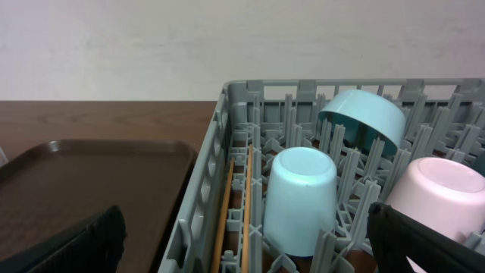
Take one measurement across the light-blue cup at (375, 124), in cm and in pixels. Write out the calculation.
True size ≈ 10.4 cm
Edges: (324, 107), (403, 134)
Size in the image = √((403 − 324)² + (134 − 107)²) = 83 px
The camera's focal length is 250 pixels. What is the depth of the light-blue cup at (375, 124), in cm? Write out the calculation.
Depth = focal length × true size ÷ size in the image = 250 × 10.4 ÷ 83 = 31.3 cm
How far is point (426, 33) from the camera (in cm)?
51.0
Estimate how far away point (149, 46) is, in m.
0.58
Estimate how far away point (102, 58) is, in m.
0.60
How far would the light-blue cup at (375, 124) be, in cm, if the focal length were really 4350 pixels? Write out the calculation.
Depth = focal length × true size ÷ size in the image = 4350 × 10.4 ÷ 83 = 545.1 cm
